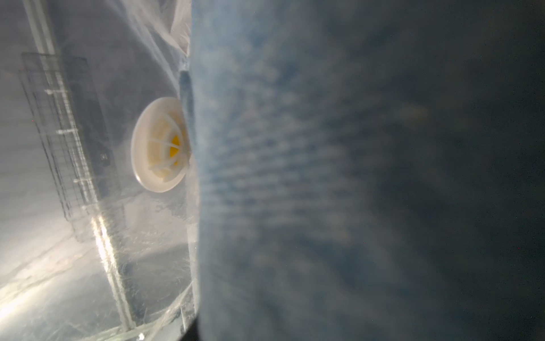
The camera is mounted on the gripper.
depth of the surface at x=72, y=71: 46.5 centimetres.
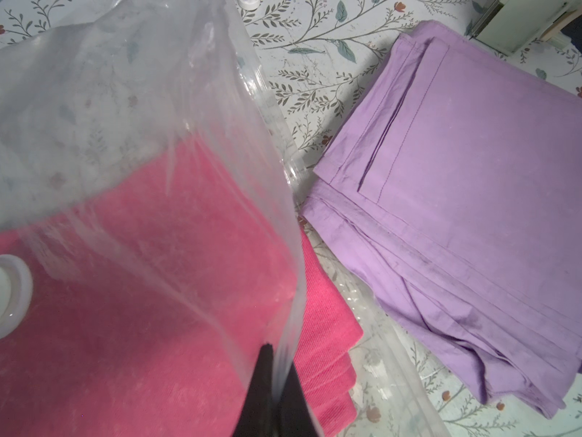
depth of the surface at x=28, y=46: 24.5 centimetres.
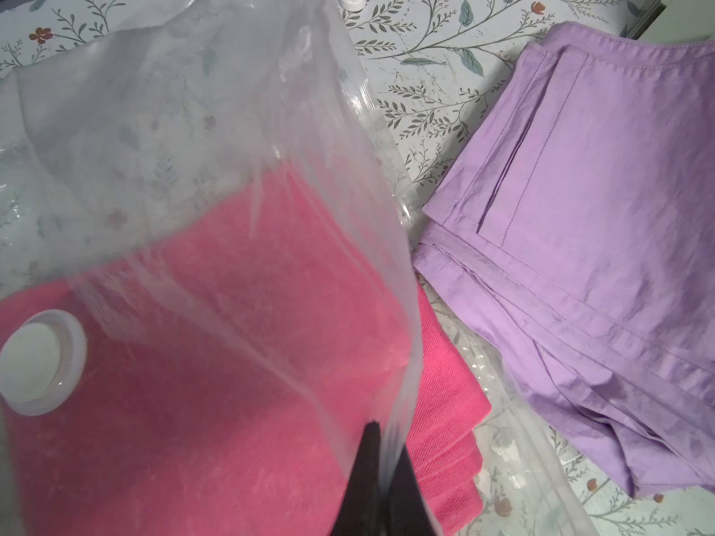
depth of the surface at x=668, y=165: 20.3 centimetres.
